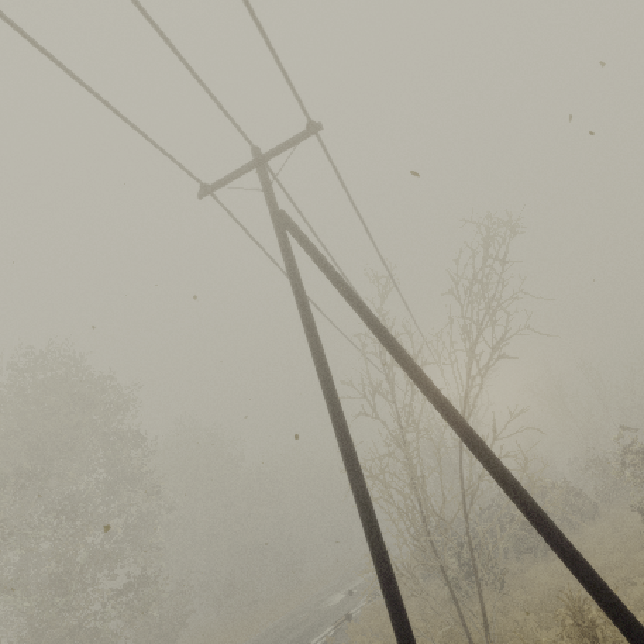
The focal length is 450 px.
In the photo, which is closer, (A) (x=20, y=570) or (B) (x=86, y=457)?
(A) (x=20, y=570)

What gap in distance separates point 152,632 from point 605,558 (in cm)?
2840

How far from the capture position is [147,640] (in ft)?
92.9

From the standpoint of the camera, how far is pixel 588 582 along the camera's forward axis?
561 centimetres

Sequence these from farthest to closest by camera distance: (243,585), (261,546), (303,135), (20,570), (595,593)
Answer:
(261,546), (243,585), (20,570), (303,135), (595,593)

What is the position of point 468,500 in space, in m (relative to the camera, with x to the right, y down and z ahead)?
(9.60, 11.83, 28.70)

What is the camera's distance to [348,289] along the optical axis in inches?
319

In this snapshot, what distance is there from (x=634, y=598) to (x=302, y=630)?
54.7 feet

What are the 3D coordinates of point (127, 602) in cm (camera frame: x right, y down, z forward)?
(-1002, 1447, 2187)

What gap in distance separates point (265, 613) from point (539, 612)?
85.9 feet

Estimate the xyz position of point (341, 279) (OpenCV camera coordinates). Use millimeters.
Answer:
(350, -721, 8231)

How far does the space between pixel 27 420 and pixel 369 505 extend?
22.6 m

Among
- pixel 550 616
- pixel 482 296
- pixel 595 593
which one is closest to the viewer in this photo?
pixel 595 593

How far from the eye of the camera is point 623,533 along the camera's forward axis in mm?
19303

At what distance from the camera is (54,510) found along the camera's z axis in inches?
768

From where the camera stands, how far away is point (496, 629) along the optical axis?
529 inches

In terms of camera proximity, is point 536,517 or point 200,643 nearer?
point 536,517

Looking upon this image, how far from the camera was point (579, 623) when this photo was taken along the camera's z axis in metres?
8.19

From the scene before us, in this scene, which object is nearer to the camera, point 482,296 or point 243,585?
point 482,296
